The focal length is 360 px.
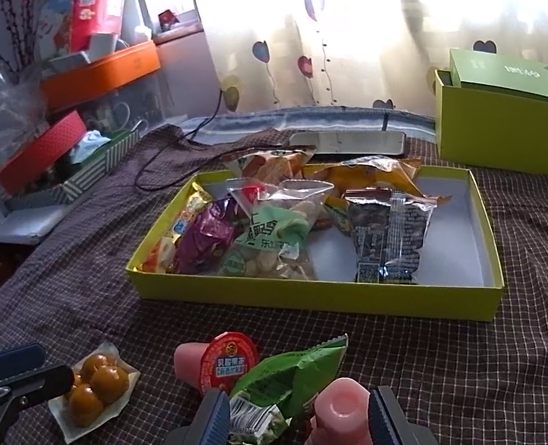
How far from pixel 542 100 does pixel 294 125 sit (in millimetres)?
374

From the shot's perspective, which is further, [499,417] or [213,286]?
[213,286]

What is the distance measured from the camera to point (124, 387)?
20.9cm

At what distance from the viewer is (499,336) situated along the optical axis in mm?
192

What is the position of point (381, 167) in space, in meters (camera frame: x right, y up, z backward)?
(0.081, 0.045, -0.267)

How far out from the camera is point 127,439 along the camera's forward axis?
0.597ft

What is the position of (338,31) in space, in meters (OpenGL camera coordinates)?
(0.103, 0.338, -0.558)

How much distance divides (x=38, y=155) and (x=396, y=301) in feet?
2.093

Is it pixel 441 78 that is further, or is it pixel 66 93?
pixel 66 93

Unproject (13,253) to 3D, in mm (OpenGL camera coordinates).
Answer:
(-822, -45, -918)

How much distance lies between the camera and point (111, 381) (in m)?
0.207

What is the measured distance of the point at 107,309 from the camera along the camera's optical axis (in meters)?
0.283

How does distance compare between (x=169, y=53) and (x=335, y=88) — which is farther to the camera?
(x=169, y=53)

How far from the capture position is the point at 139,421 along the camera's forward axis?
192mm

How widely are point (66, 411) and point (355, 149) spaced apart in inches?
15.94

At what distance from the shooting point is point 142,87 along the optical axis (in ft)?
2.530

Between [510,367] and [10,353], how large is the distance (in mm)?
324

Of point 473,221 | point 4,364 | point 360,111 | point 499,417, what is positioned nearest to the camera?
point 499,417

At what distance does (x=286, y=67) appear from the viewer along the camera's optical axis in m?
0.673

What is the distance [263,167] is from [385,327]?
16.2cm

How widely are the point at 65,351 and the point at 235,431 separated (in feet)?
0.659

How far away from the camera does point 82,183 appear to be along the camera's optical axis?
0.577m

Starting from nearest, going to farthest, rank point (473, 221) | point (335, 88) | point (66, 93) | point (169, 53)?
point (473, 221), point (335, 88), point (66, 93), point (169, 53)
